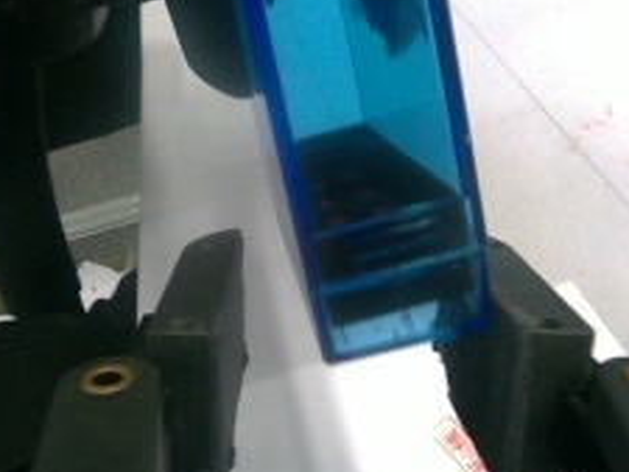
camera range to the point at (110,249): 124.0 cm
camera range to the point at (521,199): 25.2 cm
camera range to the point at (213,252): 10.0 cm
